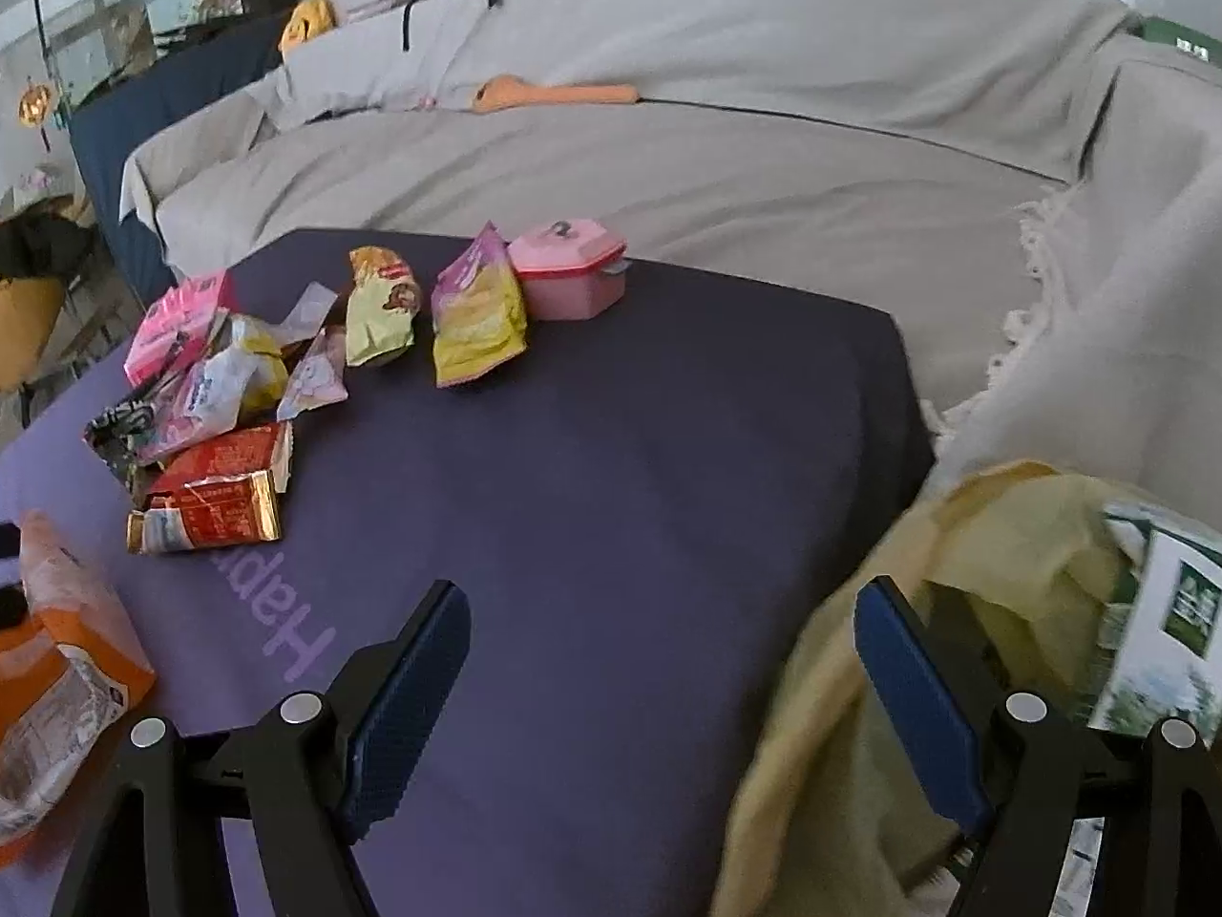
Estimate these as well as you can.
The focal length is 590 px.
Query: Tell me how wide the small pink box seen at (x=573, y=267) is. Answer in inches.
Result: roughly 2.3 in
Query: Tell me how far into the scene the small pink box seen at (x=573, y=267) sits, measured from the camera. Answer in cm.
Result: roughly 29.6 cm
